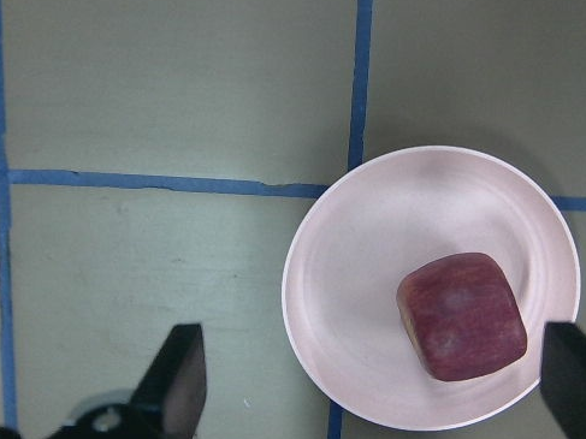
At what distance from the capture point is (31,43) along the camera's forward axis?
1.218 feet

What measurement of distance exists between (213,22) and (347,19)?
3.38 inches

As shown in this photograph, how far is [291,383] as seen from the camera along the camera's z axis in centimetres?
41.6

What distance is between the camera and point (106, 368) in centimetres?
42.0

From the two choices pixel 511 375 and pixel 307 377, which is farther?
pixel 307 377

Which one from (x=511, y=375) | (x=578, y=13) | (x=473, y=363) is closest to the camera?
(x=473, y=363)

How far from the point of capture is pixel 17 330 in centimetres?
41.6

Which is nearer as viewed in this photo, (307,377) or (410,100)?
(410,100)

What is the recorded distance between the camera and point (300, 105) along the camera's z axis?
371 mm

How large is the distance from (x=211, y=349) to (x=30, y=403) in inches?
5.51

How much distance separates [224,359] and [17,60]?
245mm

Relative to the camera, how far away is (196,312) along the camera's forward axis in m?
0.407

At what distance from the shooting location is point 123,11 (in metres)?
0.364

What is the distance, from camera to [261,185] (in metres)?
0.384

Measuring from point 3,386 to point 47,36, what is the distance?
0.825ft

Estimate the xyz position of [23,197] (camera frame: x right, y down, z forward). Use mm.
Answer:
(-182, -15, 395)

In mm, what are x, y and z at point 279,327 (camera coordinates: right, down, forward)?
(-9, 77, 407)

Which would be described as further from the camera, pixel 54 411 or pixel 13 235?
pixel 54 411

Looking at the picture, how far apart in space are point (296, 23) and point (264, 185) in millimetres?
109

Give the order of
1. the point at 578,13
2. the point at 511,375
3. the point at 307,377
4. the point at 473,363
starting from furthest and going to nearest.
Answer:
the point at 307,377 → the point at 511,375 → the point at 578,13 → the point at 473,363

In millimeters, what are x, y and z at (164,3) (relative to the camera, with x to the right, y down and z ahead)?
(-82, -138, 361)

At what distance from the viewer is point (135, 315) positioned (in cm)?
41.0

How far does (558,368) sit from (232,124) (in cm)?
28.4
